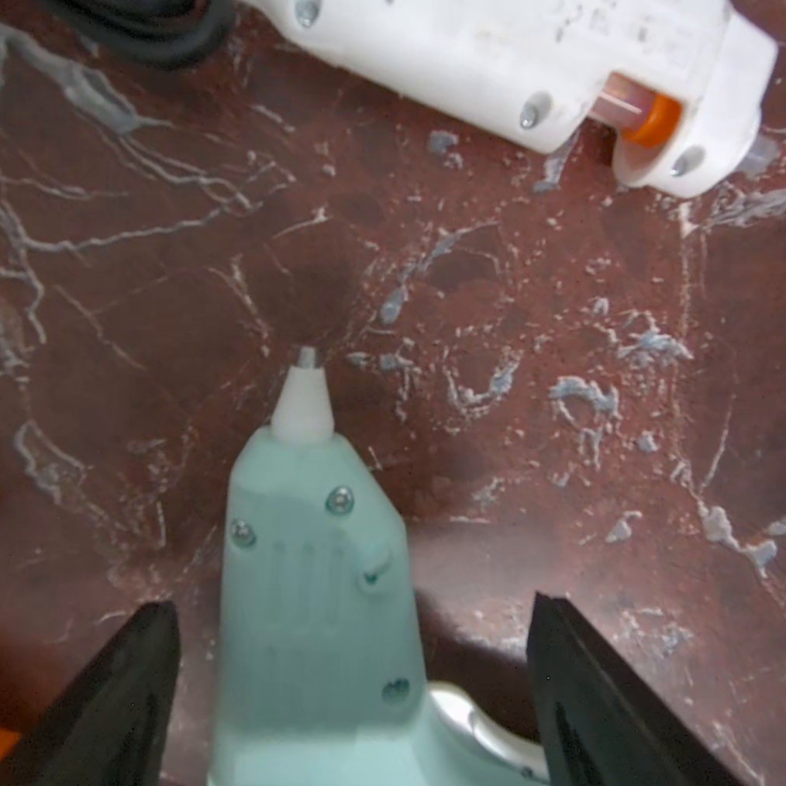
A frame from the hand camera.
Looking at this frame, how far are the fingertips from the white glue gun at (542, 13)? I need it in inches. 4.2
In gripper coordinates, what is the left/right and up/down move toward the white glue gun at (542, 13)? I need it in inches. right 1.3, then up 3.6
